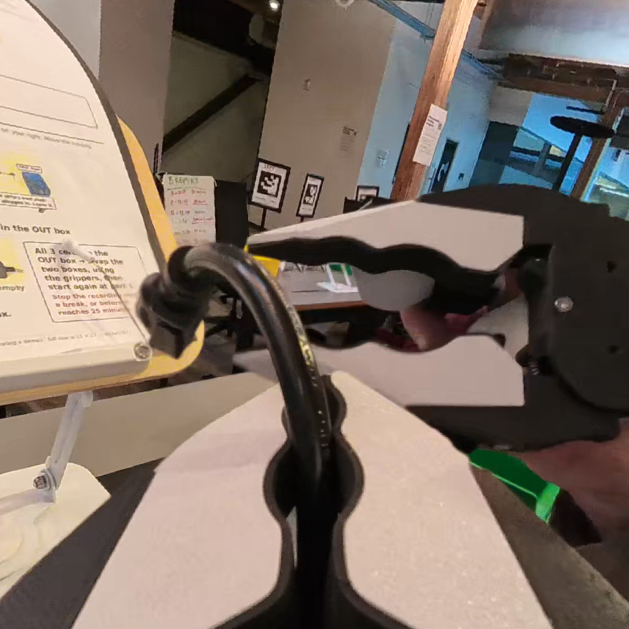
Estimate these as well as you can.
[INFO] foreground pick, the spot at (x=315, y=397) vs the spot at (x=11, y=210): the spot at (x=315, y=397)
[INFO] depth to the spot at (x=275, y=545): 72 millimetres
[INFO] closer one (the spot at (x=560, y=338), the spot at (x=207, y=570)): the spot at (x=207, y=570)
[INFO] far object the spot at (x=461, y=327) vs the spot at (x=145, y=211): the spot at (x=145, y=211)
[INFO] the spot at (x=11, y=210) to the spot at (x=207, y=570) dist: 356 millimetres
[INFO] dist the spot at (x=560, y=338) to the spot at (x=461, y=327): 53 millimetres
